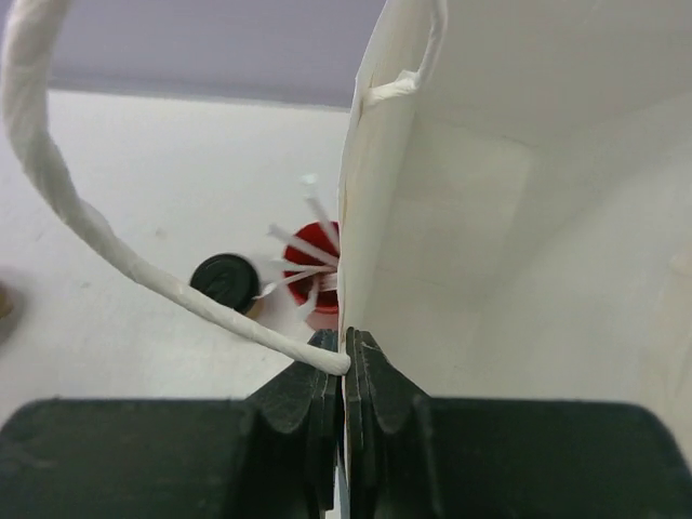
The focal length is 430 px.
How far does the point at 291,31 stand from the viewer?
630mm

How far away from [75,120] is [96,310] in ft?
1.175

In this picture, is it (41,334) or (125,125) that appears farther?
(125,125)

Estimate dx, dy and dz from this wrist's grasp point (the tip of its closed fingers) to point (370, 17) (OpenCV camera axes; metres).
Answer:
(0.040, -0.356, 0.443)

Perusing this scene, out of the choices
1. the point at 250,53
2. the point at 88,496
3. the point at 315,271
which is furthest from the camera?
the point at 250,53

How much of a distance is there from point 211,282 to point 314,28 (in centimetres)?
39.9

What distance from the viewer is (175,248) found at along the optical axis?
0.650 m

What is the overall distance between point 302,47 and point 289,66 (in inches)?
1.94

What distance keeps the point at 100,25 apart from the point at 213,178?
29.2 cm

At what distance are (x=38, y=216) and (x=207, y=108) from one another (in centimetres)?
32.5

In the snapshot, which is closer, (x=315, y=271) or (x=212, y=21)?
(x=315, y=271)

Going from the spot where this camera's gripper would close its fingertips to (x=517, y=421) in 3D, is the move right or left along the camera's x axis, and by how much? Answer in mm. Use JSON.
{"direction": "right", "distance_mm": 16}

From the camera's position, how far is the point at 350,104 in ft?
2.474

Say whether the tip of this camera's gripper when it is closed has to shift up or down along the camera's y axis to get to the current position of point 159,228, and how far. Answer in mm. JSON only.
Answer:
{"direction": "up", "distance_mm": 65}

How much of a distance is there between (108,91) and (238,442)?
2.943ft

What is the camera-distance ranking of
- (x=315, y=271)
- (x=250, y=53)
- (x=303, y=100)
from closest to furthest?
(x=315, y=271)
(x=250, y=53)
(x=303, y=100)

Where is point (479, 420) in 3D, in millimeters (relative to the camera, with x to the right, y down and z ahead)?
(10, 12, 32)

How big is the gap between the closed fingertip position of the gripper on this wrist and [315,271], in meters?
0.323

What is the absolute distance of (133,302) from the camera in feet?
2.037

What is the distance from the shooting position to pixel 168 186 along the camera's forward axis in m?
0.689

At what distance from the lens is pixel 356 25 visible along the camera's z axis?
60.7cm

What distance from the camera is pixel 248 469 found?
0.036 m

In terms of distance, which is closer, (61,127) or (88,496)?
(88,496)

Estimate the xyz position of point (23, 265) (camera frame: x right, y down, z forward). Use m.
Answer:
(-0.492, 0.011, 0.646)

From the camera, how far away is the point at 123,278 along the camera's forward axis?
2.077 ft

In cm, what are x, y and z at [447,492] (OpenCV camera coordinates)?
(0.7, 1.6, 2.9)

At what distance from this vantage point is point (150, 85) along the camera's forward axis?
2.507ft
